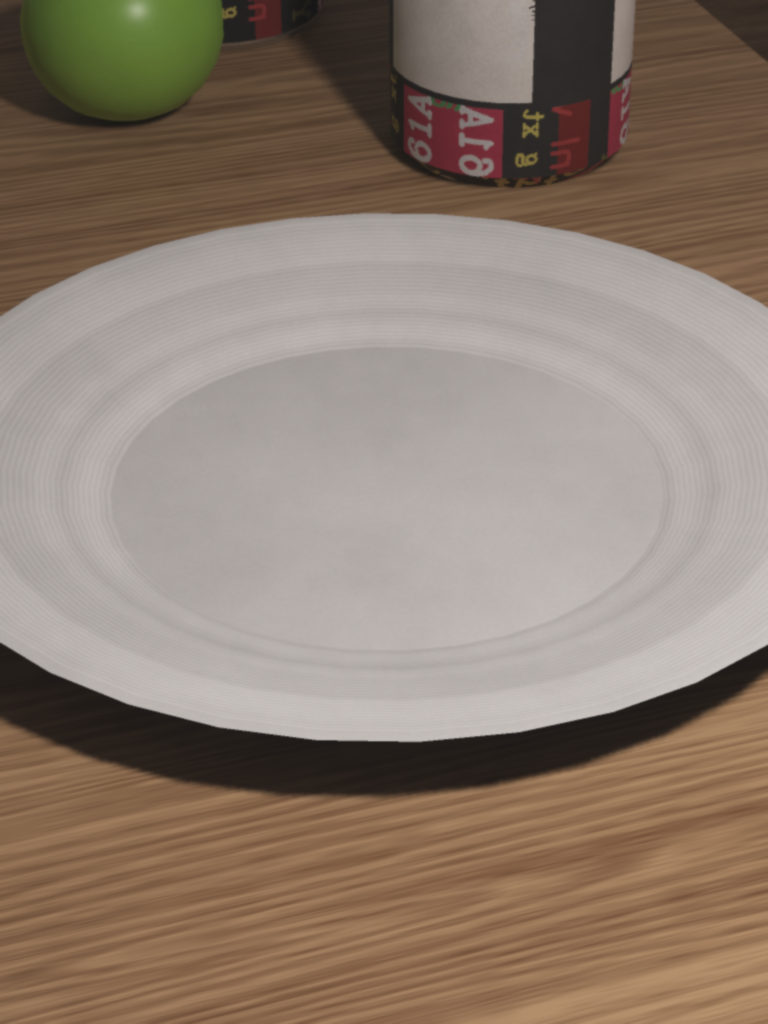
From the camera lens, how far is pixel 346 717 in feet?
1.599

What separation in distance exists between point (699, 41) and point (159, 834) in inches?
17.09

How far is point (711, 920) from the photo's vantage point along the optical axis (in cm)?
46.1

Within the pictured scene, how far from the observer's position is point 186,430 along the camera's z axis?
0.604 m

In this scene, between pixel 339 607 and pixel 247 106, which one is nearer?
pixel 339 607

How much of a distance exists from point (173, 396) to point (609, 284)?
0.402 ft

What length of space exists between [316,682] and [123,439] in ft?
0.393

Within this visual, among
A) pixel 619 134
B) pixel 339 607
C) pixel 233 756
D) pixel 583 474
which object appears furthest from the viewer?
pixel 619 134

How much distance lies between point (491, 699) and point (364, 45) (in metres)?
0.381

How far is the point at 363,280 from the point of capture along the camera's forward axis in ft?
2.143

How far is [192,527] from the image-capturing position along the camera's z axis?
568 millimetres

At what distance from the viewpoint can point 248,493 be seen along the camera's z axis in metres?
0.580

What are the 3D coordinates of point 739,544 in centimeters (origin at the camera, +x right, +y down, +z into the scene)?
(8.1, 0.7, 54.7)

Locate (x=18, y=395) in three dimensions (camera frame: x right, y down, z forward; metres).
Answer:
(-0.092, -0.029, 0.600)

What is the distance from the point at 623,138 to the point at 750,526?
21.9cm

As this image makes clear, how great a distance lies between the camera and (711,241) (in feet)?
2.285

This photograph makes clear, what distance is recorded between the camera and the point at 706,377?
60.9 centimetres

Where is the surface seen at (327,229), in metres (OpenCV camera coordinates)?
(-0.016, -0.079, 0.666)

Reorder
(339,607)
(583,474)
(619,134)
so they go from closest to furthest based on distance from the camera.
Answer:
(339,607) → (583,474) → (619,134)

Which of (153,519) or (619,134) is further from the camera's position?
(619,134)

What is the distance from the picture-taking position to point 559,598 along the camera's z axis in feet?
1.781

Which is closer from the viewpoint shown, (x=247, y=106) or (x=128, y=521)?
(x=128, y=521)

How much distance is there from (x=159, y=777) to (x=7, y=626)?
0.048 meters
